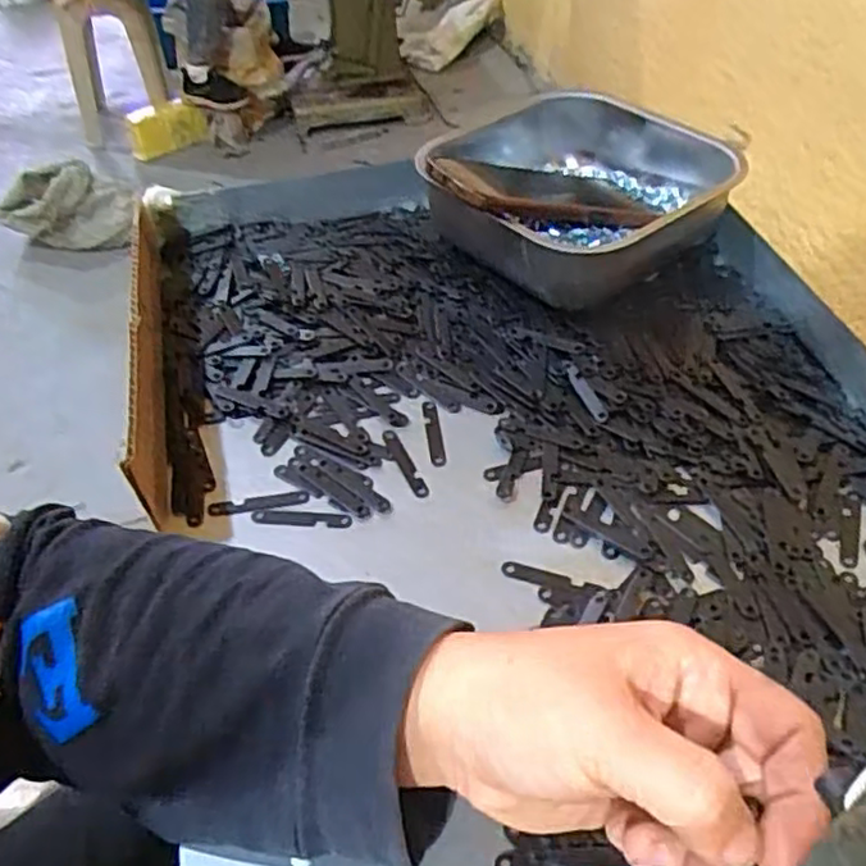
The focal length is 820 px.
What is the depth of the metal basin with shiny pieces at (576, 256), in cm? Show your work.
Edge pixels: (414, 167), (748, 167)
True size ≈ 23.3 cm
Size in pixels = 748 − 414 = 334 px
Depth = focal length × true size ÷ size in pixels = 820 × 23.3 ÷ 334 = 57.2 cm
